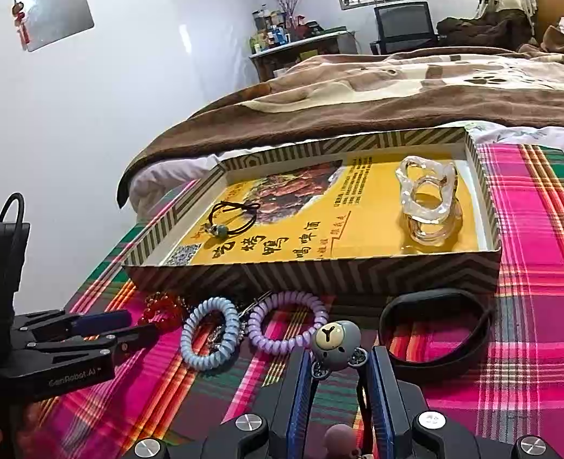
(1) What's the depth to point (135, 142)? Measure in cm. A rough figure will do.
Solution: Roughly 158 centimetres from the viewpoint.
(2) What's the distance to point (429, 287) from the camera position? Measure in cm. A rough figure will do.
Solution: The depth is 19 centimetres.
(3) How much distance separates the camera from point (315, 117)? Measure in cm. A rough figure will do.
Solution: Around 79 centimetres.
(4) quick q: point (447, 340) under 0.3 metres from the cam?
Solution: Yes
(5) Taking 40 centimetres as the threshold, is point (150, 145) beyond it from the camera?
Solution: Yes
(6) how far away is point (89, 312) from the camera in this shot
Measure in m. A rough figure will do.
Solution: 0.33 metres from the camera.
